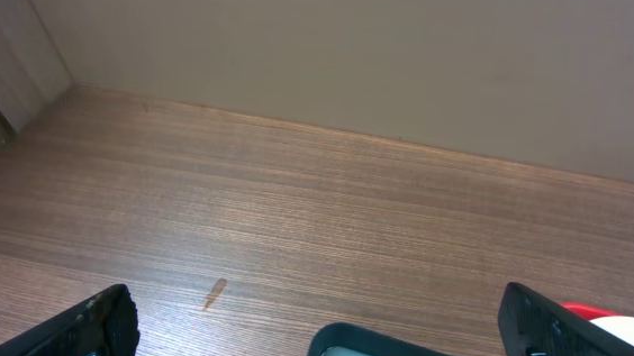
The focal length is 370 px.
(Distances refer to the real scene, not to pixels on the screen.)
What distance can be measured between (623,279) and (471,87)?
0.253m

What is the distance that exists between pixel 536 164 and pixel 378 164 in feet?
0.680

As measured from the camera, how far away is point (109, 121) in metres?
0.517

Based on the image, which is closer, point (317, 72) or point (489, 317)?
point (489, 317)

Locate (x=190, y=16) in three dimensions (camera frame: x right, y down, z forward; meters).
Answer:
(-0.153, -0.196, 0.439)

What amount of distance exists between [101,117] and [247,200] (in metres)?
0.272

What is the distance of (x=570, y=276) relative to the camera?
0.368 m

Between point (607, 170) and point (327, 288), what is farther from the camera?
point (607, 170)

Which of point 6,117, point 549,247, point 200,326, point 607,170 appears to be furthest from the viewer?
point 6,117

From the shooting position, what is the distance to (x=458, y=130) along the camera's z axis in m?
0.462

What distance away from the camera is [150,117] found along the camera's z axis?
52.3 centimetres

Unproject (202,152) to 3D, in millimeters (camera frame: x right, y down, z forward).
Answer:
(-150, -34, 479)

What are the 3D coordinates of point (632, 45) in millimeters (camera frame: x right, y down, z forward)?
(298, -126, 339)

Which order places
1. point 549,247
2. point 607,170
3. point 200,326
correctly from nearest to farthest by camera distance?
point 200,326 < point 549,247 < point 607,170

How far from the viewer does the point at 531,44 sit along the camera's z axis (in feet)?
1.188

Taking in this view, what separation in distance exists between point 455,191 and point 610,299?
181mm

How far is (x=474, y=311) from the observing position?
345 millimetres

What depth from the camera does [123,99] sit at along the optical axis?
21.64 inches

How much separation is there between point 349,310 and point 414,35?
11.43 inches

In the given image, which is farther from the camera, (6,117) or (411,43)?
(6,117)

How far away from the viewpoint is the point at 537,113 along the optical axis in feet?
1.367

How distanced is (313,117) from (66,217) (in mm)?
320

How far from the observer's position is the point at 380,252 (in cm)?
38.5
